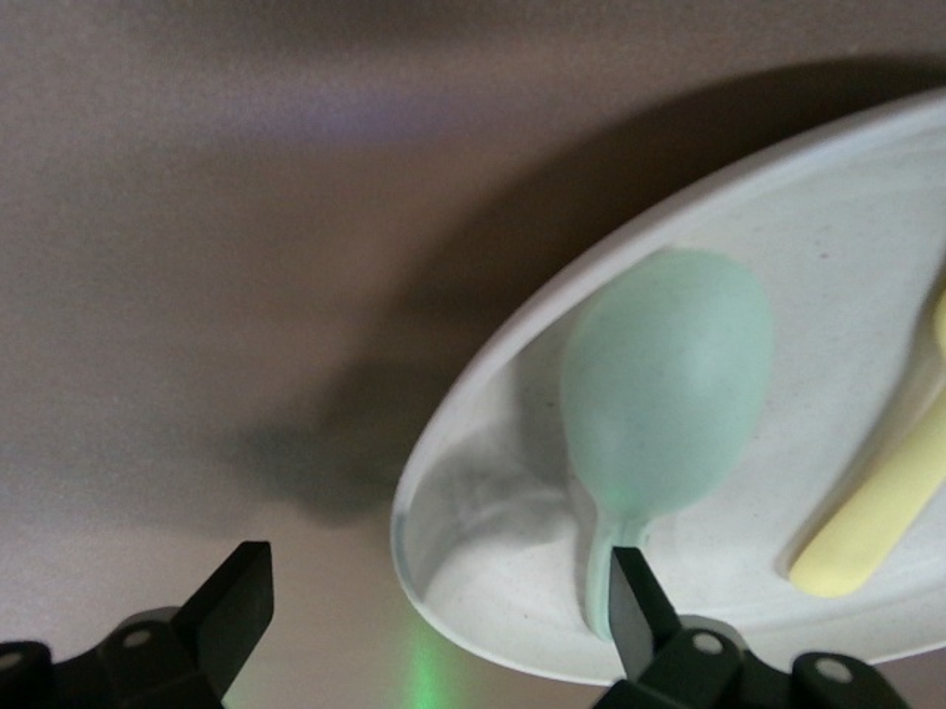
> Scanning this image right to left, as in Arabic, would you reach the plate at <835, 213> before or after the centre?
before
> A card covers exactly one half of the image, left or right. Which half must it be if the part of the plate at <835, 213> is showing?
left
